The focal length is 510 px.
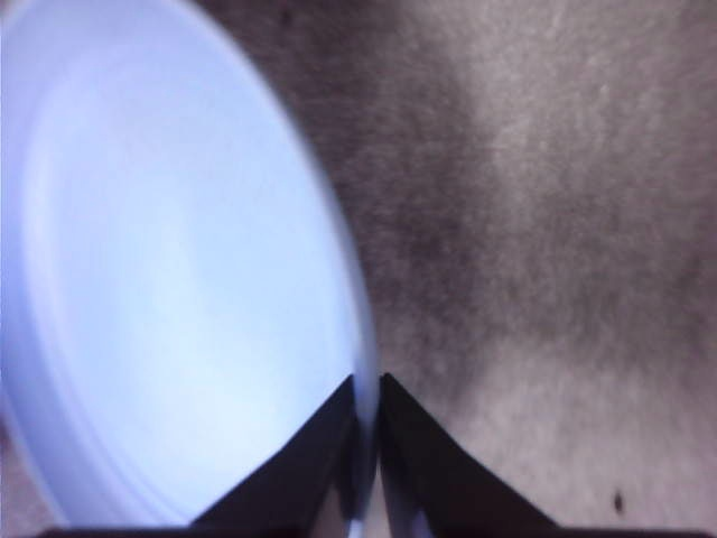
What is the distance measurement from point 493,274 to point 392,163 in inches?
1.70

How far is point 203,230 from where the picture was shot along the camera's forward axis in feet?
0.51

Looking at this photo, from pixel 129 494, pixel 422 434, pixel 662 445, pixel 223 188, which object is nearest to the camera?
pixel 422 434

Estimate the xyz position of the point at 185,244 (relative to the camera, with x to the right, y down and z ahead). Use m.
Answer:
(-0.058, -0.007, 0.162)

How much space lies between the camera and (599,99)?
0.403 ft

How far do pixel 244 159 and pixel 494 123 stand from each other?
7.0 centimetres

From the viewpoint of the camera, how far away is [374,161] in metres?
0.15

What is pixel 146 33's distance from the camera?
0.473 feet

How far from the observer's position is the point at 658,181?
0.392 ft

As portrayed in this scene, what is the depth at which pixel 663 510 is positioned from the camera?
0.414 feet

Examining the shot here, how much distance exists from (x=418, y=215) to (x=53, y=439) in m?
0.17

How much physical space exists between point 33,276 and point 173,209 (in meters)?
0.08

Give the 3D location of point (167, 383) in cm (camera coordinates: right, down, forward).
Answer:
(-6.9, 4.0, 17.6)

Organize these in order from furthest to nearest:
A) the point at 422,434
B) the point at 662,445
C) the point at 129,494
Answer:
the point at 129,494, the point at 662,445, the point at 422,434

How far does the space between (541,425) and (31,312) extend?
194mm

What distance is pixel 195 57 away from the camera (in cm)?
14.3

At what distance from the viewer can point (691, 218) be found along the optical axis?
11.7cm

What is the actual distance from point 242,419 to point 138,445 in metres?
0.06

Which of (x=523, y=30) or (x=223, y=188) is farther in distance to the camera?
(x=223, y=188)

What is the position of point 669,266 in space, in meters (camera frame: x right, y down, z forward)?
(0.071, 0.000, 0.120)

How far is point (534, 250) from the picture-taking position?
0.436 feet

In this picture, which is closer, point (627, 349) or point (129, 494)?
point (627, 349)

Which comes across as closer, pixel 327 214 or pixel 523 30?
pixel 523 30
